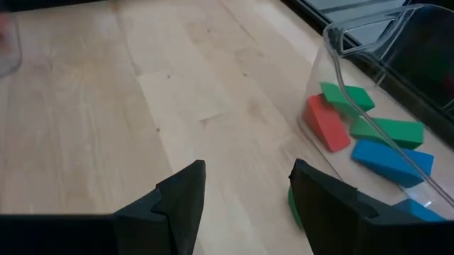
**Question:** With the green block at (404, 131) as the reference, is the red block at (320, 115) to its left or right in the image?
**Answer:** left

**Question:** If the blue block at (374, 154) moves to the left, does it get farther from the gripper?
**Answer:** Nope.

**Question:** Which is it in the photo: is the red block at (320, 115) up or down from the blue block at (374, 154)?
**Answer:** up

